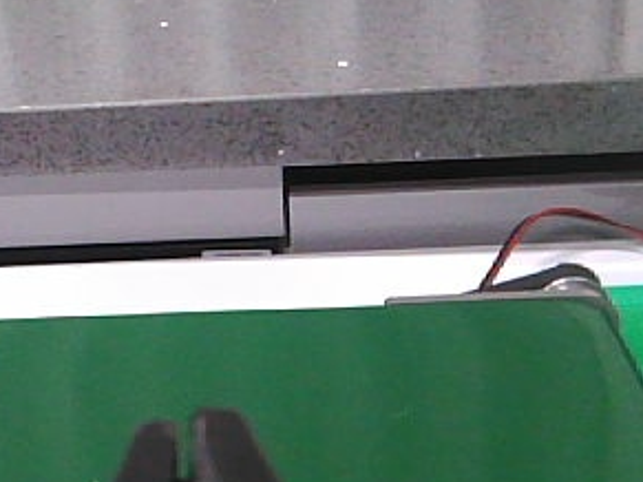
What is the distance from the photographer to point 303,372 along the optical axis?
363 millimetres

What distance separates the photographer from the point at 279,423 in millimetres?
338

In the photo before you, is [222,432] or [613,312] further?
[613,312]

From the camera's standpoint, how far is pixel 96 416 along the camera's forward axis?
0.34 metres

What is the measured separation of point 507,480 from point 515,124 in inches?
10.69

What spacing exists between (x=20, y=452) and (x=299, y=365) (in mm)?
96

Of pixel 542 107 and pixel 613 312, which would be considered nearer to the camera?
pixel 613 312

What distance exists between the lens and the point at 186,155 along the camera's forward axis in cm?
55.6

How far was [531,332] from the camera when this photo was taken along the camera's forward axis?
38.2 cm

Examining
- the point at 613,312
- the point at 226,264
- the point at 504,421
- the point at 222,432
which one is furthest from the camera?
the point at 226,264

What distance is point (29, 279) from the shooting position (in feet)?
1.88

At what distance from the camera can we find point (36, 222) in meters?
0.59

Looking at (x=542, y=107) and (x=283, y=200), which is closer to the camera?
(x=542, y=107)

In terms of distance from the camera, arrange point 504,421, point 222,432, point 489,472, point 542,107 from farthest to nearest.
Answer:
point 542,107 → point 504,421 → point 489,472 → point 222,432

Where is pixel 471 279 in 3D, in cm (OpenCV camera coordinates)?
(7.4, 1.9, 56.1)

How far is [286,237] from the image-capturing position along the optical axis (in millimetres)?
602

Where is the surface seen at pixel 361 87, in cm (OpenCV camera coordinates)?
(2.0, -7.7, 55.0)

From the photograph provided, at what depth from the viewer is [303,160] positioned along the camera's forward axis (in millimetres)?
558

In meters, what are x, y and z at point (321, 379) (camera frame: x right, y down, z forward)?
(0.000, 0.045, 0.358)

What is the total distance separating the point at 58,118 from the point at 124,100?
3.5 centimetres

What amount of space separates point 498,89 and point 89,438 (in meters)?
0.29

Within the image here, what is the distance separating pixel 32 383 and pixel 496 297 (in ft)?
0.55

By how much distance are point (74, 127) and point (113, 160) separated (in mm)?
27
